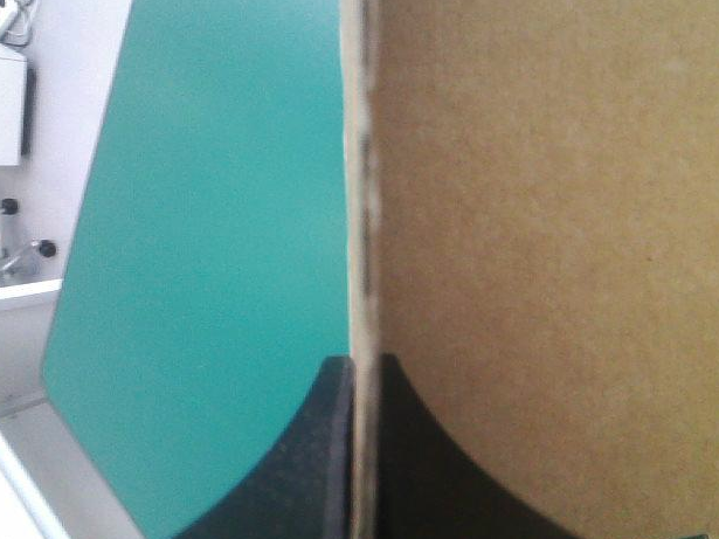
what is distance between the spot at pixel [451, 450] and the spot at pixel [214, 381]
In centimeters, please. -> 38.3 cm
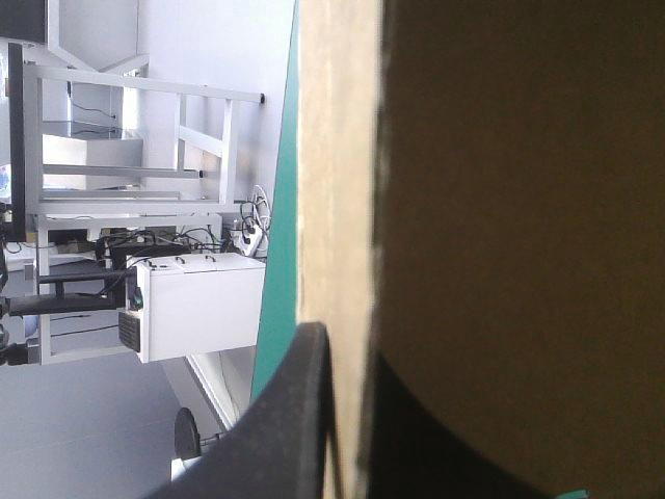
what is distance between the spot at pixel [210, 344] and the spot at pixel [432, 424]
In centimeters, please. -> 310.6 cm
